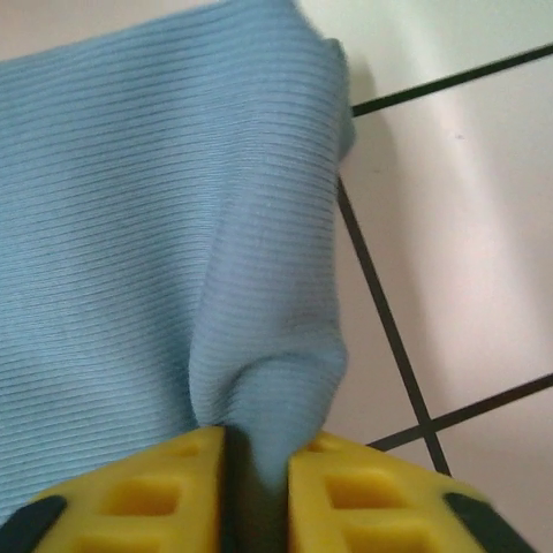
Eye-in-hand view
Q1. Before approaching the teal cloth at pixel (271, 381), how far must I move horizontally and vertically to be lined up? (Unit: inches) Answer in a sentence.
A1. In the wrist camera view, aligning the jaws with the teal cloth at pixel (271, 381) takes a move of 0.1 in to the right and 0.9 in up.

